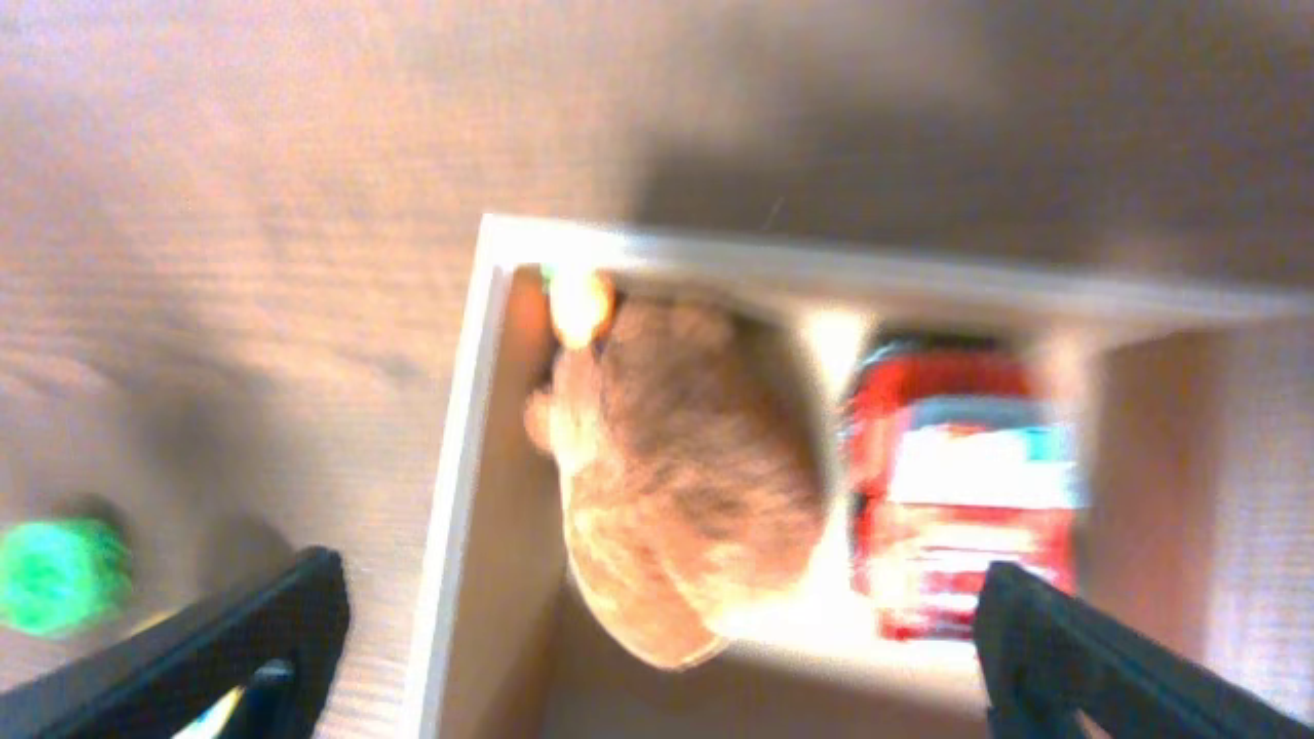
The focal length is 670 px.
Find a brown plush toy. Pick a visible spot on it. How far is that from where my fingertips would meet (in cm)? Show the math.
Where the fingertips would meet: at (649, 611), depth ≈ 9.5 cm
Brown plush toy: at (690, 489), depth ≈ 17.7 cm
Forward = object depth − fingertip depth = 17.7 − 9.5 = 8.2 cm
Right of the fingertips ≈ 1.1 cm
Down from the fingertips ≈ -0.2 cm
Total distance = √(forward² + right² + down²) = √(8.2² + 1.1² + (-0.2)²) = 8.3 cm
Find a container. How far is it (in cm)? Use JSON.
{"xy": [522, 674], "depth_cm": 23.9}
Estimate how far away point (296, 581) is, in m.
0.084
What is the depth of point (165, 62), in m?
0.346
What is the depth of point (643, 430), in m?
0.181
